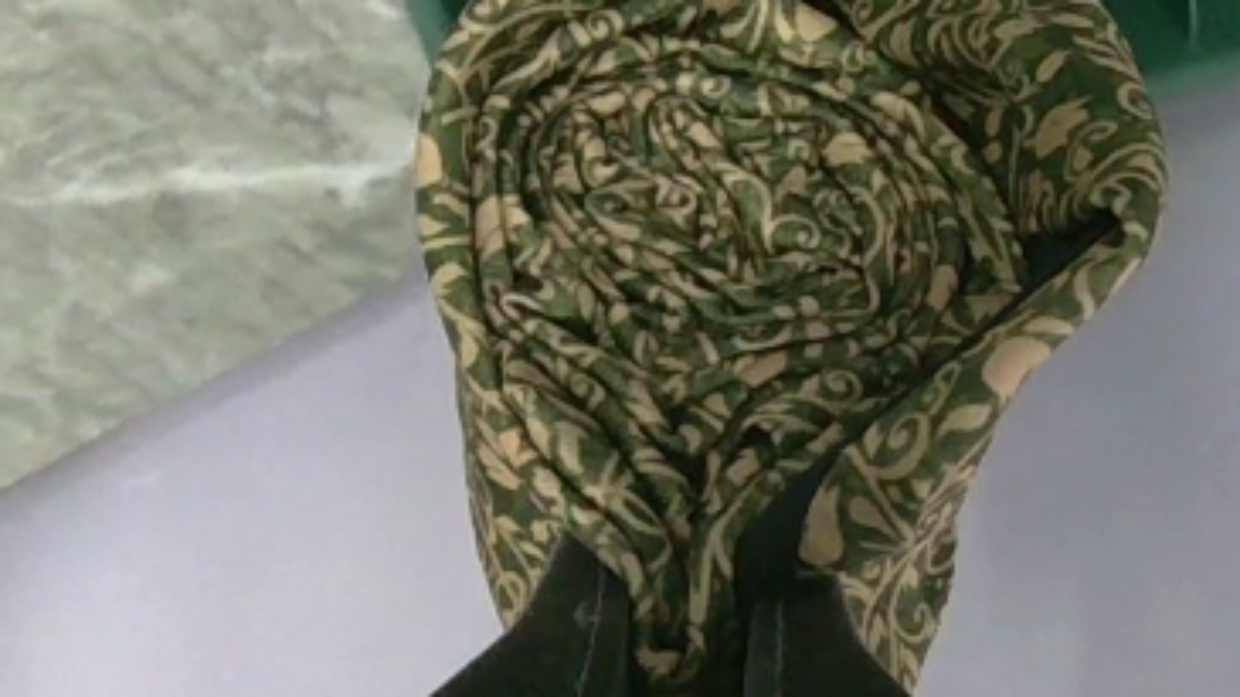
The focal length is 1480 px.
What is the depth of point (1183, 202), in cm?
30.6
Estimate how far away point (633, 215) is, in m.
0.14
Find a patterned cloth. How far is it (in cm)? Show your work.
Position in the image: (793, 154)
Opposite edges: (414, 164), (974, 464)
Size in the image = sqrt((974 - 414)^2 + (464 - 164)^2) = 635 px
Actual size: about 5.9 cm
Distance = focal length * actual size / size in the image = 1480 * 5.9 / 635 = 13.8 cm
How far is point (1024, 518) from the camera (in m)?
0.28
